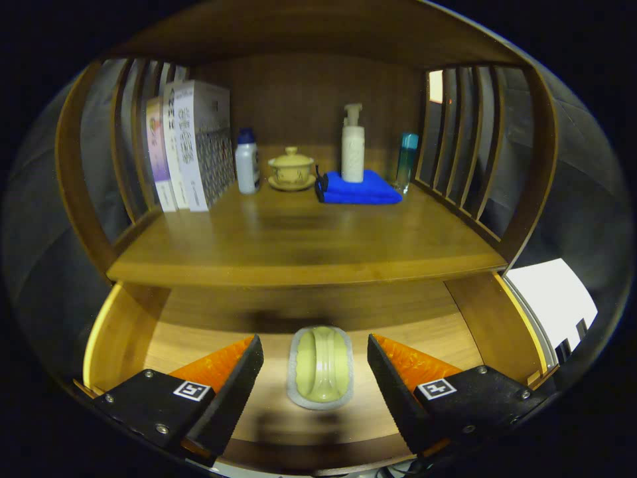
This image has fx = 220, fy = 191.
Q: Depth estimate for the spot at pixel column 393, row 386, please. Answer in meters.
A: Roughly 0.076 m.
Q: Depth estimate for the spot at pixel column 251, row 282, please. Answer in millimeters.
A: Roughly 189 mm.
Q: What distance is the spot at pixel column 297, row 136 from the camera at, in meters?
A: Roughly 0.417 m.
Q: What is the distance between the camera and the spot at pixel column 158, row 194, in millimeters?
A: Roughly 289 mm.
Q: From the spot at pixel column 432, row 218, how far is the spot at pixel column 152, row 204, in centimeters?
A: Roughly 45.9 cm.
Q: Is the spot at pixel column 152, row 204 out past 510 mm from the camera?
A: Nope.
